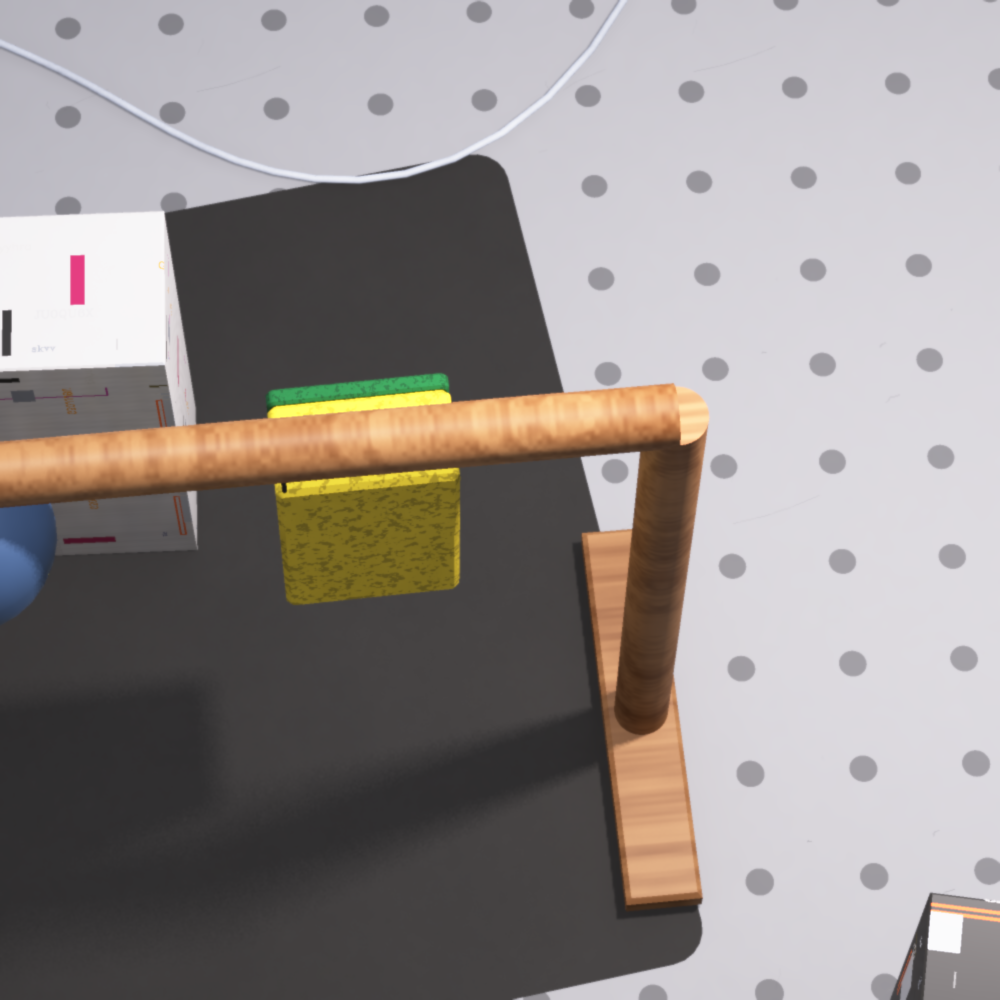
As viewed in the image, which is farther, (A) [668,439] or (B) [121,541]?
(B) [121,541]

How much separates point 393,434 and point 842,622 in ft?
1.13

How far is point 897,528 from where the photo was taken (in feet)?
4.77

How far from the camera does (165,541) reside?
1.44 metres

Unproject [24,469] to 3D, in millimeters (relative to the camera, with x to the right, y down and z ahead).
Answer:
(-154, -10, 1144)

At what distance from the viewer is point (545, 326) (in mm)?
1493

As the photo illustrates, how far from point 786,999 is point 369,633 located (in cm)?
22.5

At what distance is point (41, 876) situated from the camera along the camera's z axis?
54.69 inches

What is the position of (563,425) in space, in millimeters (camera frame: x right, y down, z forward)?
(21, -24, 1152)

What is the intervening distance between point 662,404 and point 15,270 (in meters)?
0.29

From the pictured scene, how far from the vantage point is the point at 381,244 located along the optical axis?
1509mm

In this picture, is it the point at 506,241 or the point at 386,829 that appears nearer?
the point at 386,829

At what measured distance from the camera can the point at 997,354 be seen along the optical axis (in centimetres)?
148.9

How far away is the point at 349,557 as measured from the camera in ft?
4.06

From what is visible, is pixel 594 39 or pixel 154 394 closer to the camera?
pixel 154 394

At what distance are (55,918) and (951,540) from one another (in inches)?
15.60

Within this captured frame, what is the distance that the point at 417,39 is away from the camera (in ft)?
5.09
